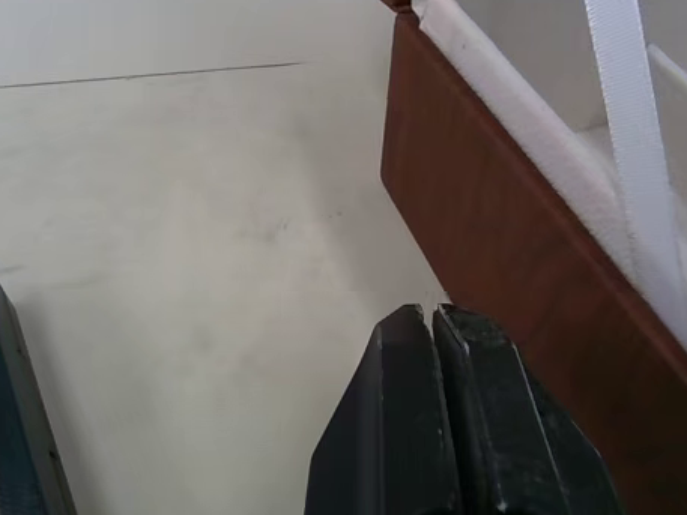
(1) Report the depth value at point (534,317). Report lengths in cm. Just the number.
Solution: 11.1
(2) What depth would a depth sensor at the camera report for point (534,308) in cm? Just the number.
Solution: 11.0
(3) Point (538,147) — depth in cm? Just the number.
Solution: 10.3
